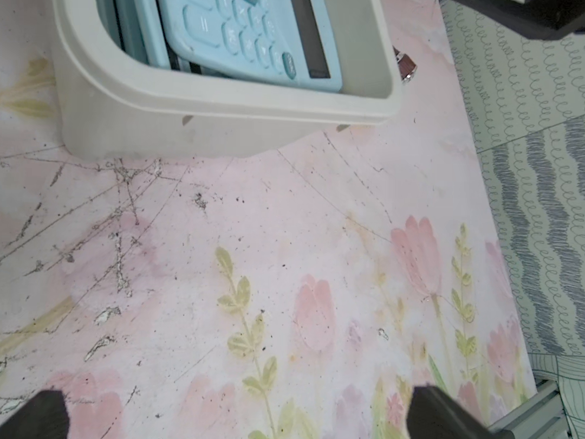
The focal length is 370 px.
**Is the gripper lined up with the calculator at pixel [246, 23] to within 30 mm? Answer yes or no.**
No

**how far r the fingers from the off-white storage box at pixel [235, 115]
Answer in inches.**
4.6 in

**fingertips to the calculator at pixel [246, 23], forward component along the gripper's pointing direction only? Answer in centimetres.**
18.0 cm

